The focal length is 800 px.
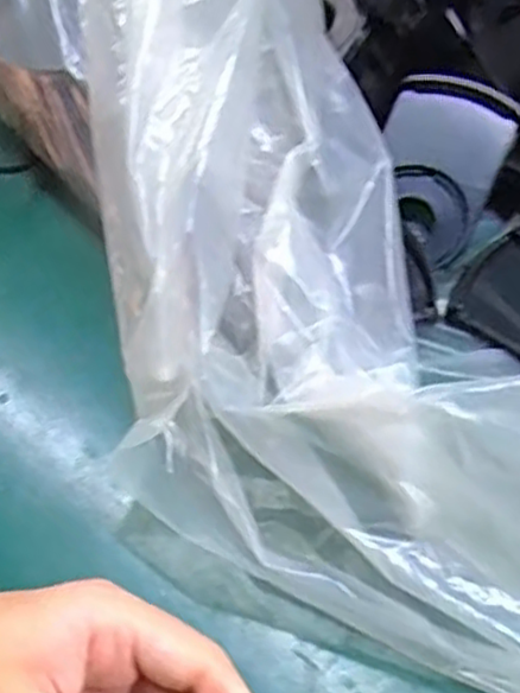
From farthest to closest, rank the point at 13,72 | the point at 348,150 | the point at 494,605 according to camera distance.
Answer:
the point at 13,72 → the point at 348,150 → the point at 494,605

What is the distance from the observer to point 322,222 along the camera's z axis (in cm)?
34.8

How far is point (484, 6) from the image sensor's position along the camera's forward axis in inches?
17.86

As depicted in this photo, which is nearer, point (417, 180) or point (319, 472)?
point (319, 472)

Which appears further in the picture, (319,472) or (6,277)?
(6,277)

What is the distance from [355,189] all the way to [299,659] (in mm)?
190

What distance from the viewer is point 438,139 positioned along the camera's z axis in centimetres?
40.9

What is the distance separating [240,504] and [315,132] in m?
0.152

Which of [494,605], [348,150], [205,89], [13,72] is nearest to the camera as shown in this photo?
[494,605]

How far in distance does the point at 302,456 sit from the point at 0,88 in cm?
26.0

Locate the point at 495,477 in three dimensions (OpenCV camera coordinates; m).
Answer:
(0.079, 0.046, 0.288)

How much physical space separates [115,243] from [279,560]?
0.512 ft

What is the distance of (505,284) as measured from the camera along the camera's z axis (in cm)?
39.0

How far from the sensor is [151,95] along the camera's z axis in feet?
1.038

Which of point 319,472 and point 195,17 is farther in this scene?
point 195,17

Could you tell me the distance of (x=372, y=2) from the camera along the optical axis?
41.7cm

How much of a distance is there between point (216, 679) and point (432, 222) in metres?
0.255

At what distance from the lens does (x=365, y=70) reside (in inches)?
16.95

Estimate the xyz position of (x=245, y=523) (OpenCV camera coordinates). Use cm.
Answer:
(-0.6, 6.9, 30.7)

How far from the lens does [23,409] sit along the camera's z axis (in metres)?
0.351

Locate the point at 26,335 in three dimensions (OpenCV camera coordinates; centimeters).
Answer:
(-11.4, -0.6, 38.1)

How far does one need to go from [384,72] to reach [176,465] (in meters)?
0.235

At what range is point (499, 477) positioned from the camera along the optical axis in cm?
28.7
